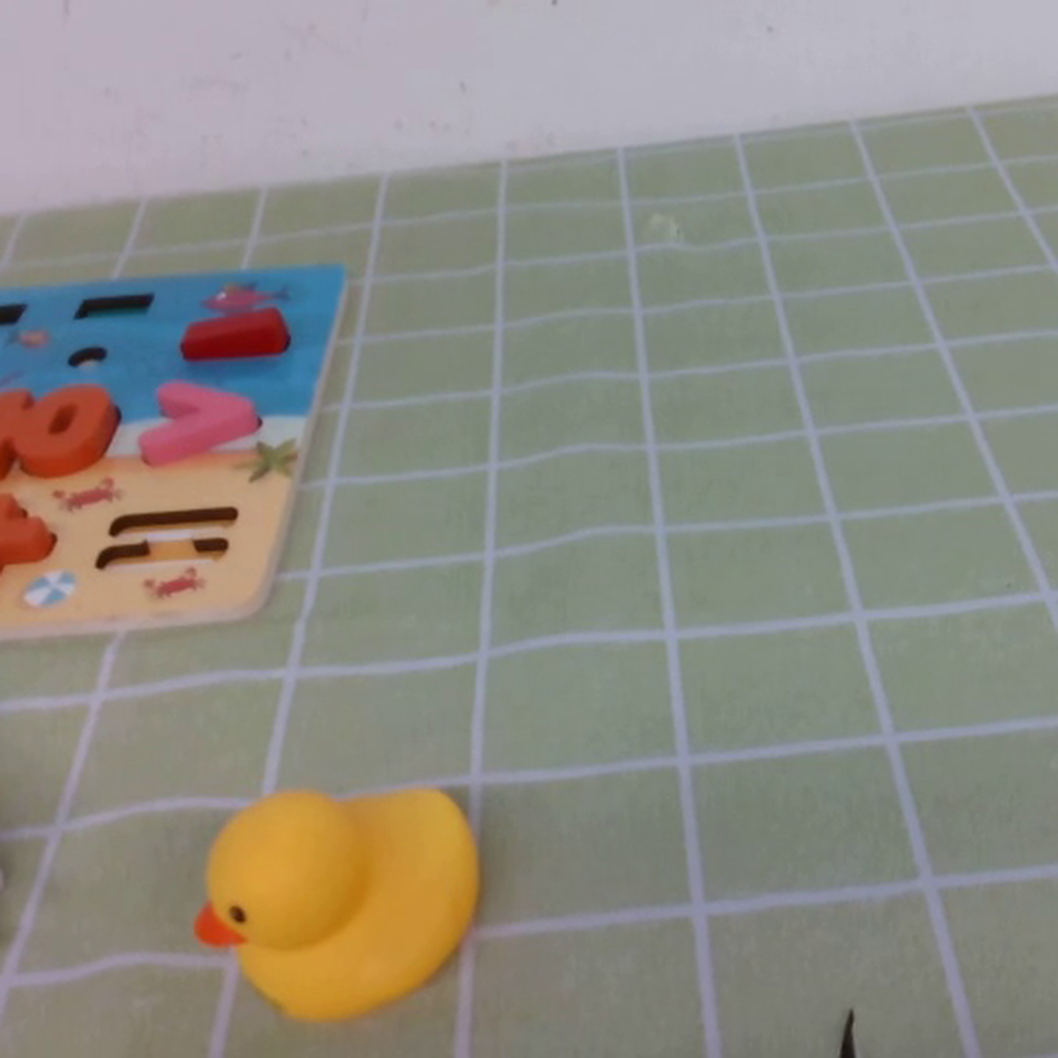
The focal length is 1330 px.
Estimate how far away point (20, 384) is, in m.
0.469
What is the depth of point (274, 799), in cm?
28.5
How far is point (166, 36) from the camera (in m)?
0.536
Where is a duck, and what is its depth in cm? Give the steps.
Position in the image: (338, 902)
Edge pixels: (206, 904), (474, 904)
Size in pixels = 474 − 206 = 268 px
Actual size ≈ 5.8 cm
Depth = focal length × actual size / size in pixels = 1330 × 5.8 / 268 = 28.8 cm
